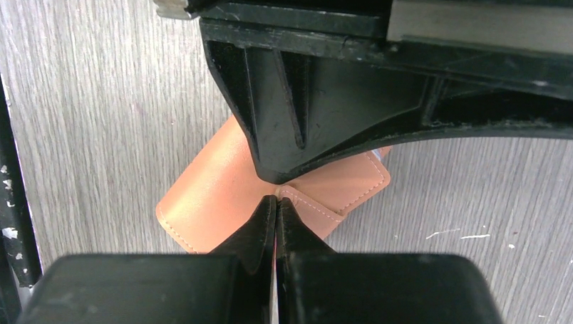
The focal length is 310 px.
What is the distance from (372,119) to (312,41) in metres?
0.036

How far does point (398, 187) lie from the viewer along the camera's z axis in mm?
177

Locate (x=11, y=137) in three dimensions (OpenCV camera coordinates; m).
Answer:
(-0.150, -0.013, 0.163)

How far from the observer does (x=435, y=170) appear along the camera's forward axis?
0.175 meters

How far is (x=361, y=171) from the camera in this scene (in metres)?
0.150

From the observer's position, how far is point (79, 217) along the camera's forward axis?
17.7 cm

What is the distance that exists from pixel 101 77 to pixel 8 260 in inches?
5.15

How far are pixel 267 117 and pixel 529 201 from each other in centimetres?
16.9

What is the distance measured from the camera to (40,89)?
156 mm

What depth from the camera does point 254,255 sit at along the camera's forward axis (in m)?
0.077

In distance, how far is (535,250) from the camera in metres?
0.192

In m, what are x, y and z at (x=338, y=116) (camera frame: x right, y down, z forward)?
(0.017, -0.015, 0.100)

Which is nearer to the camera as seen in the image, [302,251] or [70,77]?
[302,251]

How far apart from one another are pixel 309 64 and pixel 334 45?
0.085 ft

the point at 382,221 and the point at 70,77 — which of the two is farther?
the point at 382,221

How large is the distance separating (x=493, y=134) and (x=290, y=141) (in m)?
0.066

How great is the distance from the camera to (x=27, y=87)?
15.5cm

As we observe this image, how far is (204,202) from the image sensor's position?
0.142 meters

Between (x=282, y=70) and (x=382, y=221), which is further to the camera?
(x=382, y=221)

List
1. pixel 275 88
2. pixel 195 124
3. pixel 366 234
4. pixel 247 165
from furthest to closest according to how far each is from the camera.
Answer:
pixel 366 234
pixel 195 124
pixel 247 165
pixel 275 88

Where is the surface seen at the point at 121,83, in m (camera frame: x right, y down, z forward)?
(-0.085, -0.040, 0.156)

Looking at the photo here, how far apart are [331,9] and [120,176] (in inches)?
6.05

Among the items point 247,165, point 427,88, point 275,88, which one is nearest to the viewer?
point 427,88
